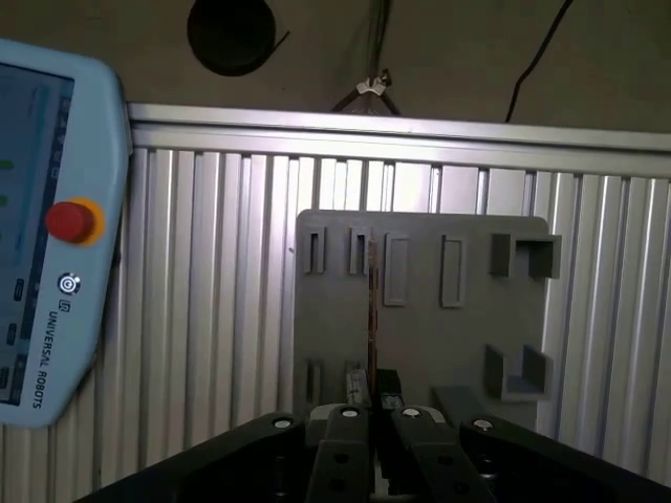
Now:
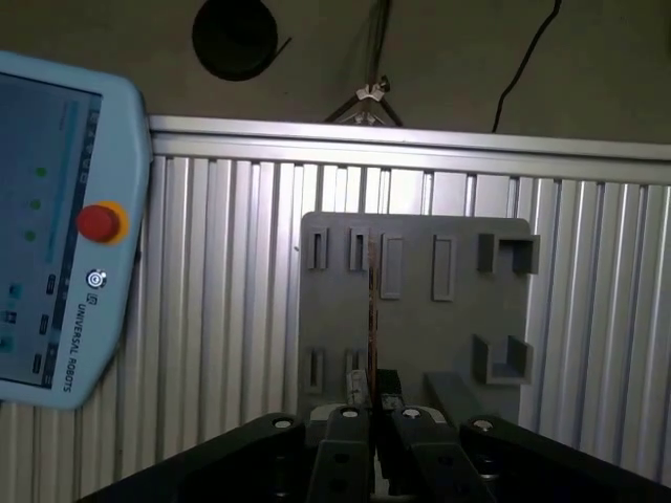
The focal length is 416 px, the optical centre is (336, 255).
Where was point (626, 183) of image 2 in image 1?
[653, 178]
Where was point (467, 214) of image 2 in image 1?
[478, 212]
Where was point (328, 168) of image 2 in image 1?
[326, 161]
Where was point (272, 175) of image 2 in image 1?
[264, 169]
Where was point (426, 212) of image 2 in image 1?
[433, 209]
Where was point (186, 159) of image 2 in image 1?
[169, 152]
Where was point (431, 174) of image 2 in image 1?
[439, 168]
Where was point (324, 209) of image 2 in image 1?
[322, 206]
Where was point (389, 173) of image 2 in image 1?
[393, 167]
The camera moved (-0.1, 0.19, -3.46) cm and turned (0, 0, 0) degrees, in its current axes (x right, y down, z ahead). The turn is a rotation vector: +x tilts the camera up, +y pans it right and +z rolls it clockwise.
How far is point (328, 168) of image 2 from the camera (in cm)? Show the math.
Same point in image 1: (326, 161)
Lens distortion: small
Without the rotation = (326, 161) rotated by (0, 0, 0) degrees = (326, 161)
Parallax in y = 161 - 168 = -7 px, too small to triangulate
Depth by eye ≈ 37.9 cm
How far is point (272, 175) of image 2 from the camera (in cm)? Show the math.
Same point in image 1: (264, 169)
Lens distortion: small
Without the rotation = (264, 169) rotated by (0, 0, 0) degrees = (264, 169)
Parallax in x = 264 - 272 = -8 px, too small to triangulate
Depth by eye ≈ 37.9 cm
